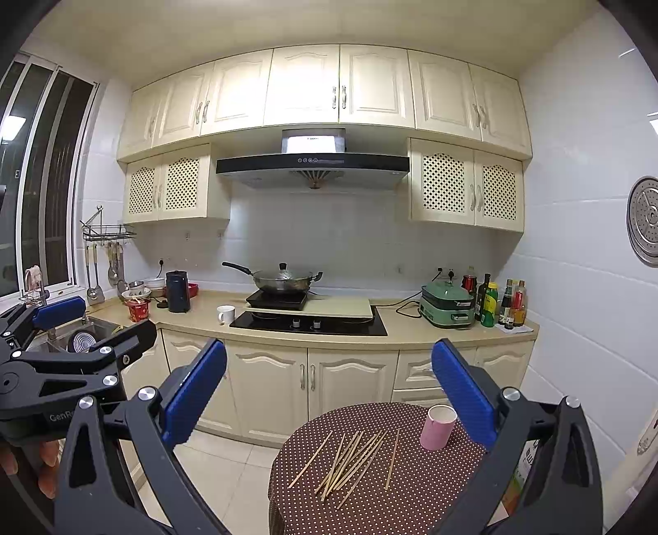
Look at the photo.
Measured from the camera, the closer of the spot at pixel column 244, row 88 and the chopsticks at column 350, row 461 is the chopsticks at column 350, row 461.
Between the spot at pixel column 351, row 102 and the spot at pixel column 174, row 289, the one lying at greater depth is the spot at pixel column 174, row 289.
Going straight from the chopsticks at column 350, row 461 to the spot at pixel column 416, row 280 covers 123.8 cm.
